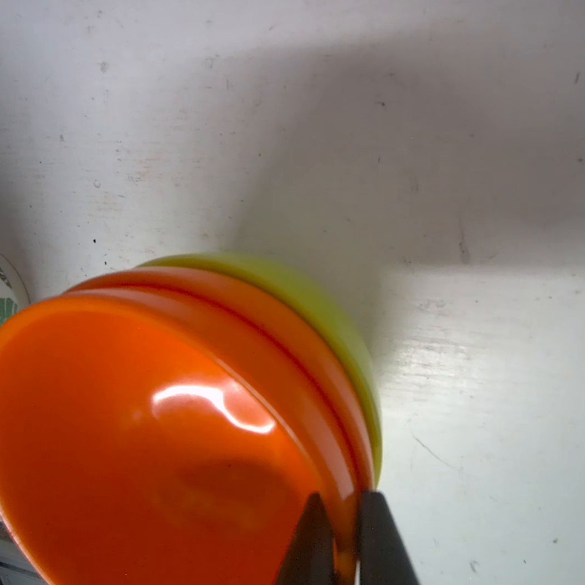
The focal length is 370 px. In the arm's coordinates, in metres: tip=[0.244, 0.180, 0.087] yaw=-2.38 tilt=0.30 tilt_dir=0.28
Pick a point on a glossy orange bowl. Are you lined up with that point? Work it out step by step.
Glossy orange bowl: pixel (152, 475)
Where the gripper would land: (345, 513)
Offset right in the image ≈ -0.074 m
Offset up in the image ≈ -0.020 m (measured in the arm's xy plane; from this camera angle, the point appears above the landing spot)
Image right, in the arm's axes = (cos(yaw), sin(yaw)) = (cos(-2.38), sin(-2.38)) = (-0.724, -0.690)
Image up, in the arm's axes = (-sin(yaw), cos(yaw)) = (0.690, -0.724)
Move = offset right × image right + offset up × image up = -0.074 × (-0.724, -0.690) + (-0.020) × (0.690, -0.724) = (0.040, 0.066) m
Goal = tip + move = (0.244, 0.180) + (0.040, 0.066) = (0.284, 0.246) m
Length of the move = √(0.040² + 0.066²) = 0.077 m
Lined up (within 0.02 m)? 0.077 ≥ 0.02, so no
